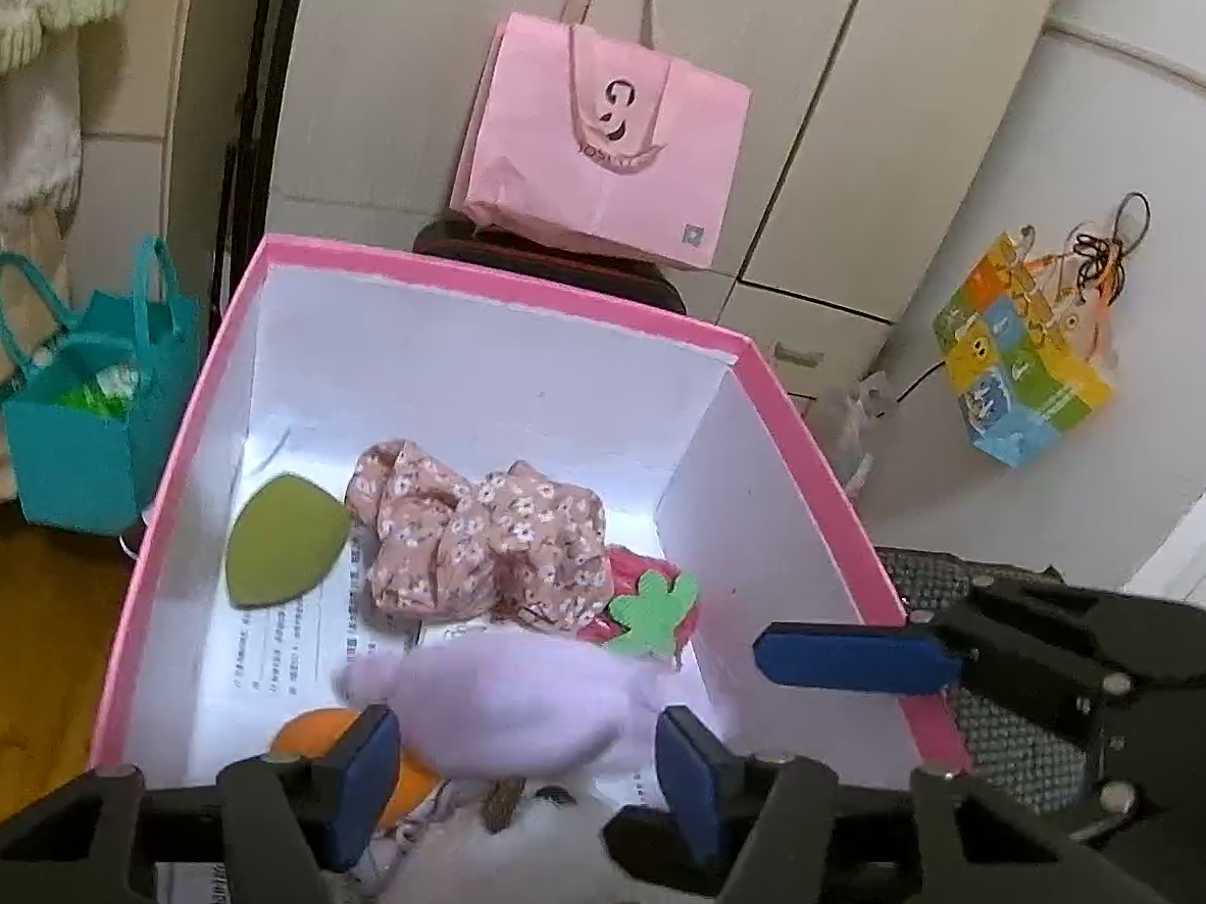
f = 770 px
Sweeping your eyes left to right across the picture, which one do you see second, the green sponge or the red strawberry toy?

the red strawberry toy

Sliding the teal bag near (103,424) straight sideways out of the frame, which way is the longer trip, left or right?

right

